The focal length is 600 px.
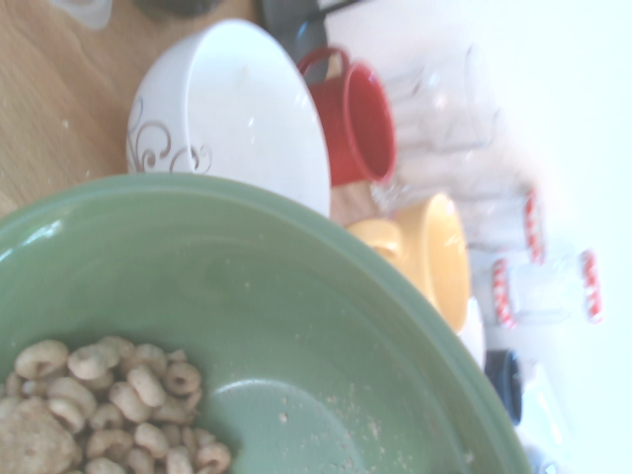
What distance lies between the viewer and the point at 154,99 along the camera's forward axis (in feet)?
0.905

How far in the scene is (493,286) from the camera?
2.771 feet

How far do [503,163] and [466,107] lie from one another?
0.097m

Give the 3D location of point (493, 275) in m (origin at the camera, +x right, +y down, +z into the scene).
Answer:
(0.245, 0.061, 0.836)

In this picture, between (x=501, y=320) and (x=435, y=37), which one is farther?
(x=501, y=320)

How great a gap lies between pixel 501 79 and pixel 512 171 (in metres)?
0.133

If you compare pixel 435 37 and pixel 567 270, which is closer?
pixel 435 37

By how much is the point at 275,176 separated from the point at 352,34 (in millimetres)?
271

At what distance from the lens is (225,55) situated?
334mm

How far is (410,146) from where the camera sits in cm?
70.7

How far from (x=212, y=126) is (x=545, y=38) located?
1.238 feet

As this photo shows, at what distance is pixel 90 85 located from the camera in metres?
0.301

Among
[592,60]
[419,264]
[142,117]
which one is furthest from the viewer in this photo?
[592,60]

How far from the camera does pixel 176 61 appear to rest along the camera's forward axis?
27.5cm

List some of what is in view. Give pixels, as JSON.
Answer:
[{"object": "green bowl", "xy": [297, 327]}, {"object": "cereal", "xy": [112, 407]}, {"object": "red mug", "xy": [355, 118]}]

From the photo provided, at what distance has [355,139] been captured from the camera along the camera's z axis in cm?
51.1

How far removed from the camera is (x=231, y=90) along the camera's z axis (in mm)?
370

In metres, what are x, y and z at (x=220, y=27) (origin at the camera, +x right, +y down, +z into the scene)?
(-0.047, -0.099, 0.293)
